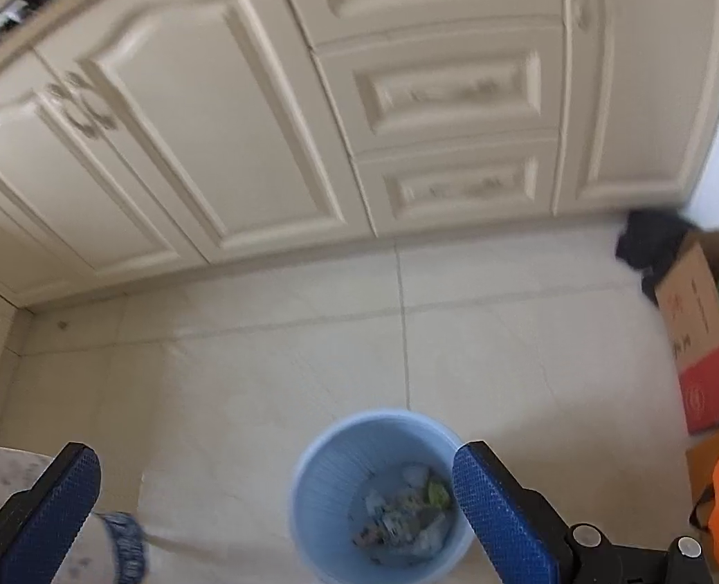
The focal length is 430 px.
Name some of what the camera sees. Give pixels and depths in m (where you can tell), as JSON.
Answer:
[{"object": "light blue trash bin", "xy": [317, 511], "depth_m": 0.551}, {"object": "green snack wrapper", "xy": [436, 491], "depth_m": 0.654}, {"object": "cardboard box", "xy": [698, 317]}]

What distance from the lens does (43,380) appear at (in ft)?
3.233

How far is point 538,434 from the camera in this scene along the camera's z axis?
715 mm

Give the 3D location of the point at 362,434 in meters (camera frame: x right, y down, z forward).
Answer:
(0.009, 0.206, 0.599)

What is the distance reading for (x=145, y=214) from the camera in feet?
2.666

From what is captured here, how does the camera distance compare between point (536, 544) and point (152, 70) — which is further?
point (152, 70)

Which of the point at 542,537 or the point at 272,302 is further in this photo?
the point at 272,302

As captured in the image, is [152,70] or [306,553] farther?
[152,70]

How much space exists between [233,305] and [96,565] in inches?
30.73

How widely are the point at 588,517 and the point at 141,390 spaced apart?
39.87 inches

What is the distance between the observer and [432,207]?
0.854 meters

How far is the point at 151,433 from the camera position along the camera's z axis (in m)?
0.846

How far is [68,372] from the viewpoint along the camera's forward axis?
984 millimetres

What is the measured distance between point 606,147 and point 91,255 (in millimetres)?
1183

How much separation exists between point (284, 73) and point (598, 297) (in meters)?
0.755

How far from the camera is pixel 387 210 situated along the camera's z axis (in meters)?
0.857

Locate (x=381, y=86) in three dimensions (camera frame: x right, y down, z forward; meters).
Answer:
(0.047, -0.319, 0.616)

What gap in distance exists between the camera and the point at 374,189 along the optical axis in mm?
808
